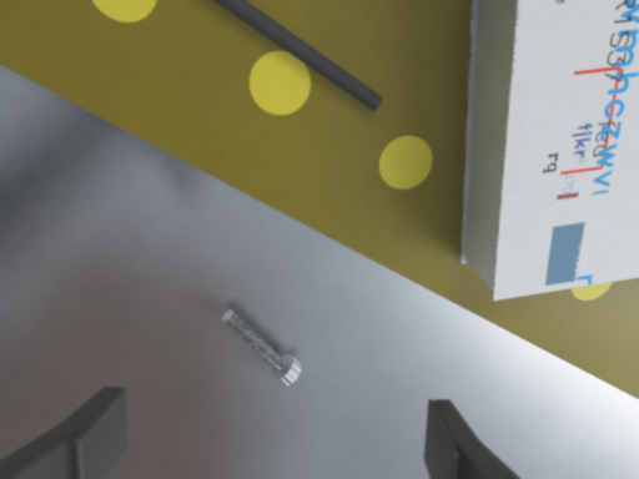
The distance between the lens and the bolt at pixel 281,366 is 22cm.
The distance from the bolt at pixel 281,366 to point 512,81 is 15cm.
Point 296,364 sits 22cm from the camera.
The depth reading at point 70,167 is 18cm.
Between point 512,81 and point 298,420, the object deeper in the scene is point 298,420.
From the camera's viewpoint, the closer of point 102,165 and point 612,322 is point 102,165.
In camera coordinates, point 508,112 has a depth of 16cm.
